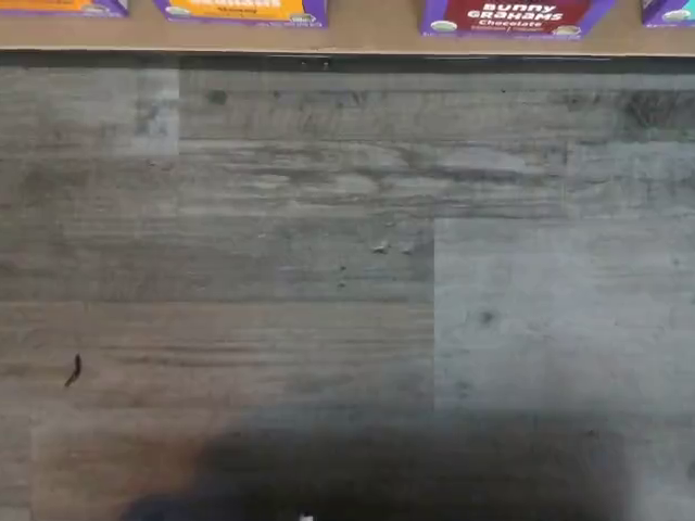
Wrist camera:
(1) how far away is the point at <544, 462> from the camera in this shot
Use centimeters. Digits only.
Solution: 63.6
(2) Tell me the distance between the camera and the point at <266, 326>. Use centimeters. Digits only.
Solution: 63.7
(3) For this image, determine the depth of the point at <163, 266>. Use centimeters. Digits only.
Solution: 63.8
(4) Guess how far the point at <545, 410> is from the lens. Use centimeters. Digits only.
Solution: 63.5
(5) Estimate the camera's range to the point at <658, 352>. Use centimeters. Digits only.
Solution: 63.4
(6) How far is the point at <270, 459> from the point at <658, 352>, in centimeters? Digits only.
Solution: 38.8
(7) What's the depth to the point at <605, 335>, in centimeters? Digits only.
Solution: 63.4
